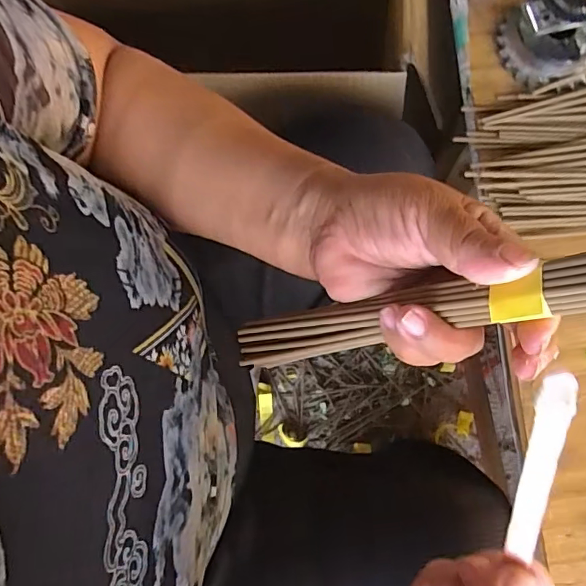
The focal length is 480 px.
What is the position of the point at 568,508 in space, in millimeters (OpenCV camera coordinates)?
(207, 163, 323)

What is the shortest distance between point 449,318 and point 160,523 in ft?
0.518

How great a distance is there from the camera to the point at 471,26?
1.389 ft

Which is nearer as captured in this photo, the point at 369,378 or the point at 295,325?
the point at 295,325

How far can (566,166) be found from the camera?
1.241 ft

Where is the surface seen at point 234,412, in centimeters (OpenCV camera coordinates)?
(-4.2, 9.4, 37.7)

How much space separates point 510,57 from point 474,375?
50.7cm

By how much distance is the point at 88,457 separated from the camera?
0.650ft

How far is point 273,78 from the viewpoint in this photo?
0.469 m

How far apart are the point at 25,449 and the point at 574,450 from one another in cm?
34.6

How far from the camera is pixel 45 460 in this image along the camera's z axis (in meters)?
0.185

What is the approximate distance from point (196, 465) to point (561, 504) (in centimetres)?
26.9

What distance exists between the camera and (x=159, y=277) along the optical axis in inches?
9.79

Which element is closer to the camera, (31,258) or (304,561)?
(31,258)

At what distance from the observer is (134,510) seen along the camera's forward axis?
21.2 centimetres

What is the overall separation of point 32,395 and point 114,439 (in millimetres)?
40

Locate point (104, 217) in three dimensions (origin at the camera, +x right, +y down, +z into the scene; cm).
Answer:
(-7.8, -3.1, 22.8)

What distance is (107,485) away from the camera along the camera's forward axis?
0.204 metres

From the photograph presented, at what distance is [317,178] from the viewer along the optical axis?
0.241 m

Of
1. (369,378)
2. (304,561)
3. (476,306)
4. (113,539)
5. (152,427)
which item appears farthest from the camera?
(369,378)

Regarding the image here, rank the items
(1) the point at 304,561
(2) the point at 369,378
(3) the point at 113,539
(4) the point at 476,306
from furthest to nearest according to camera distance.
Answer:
1. (2) the point at 369,378
2. (1) the point at 304,561
3. (3) the point at 113,539
4. (4) the point at 476,306

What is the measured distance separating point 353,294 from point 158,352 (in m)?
0.095
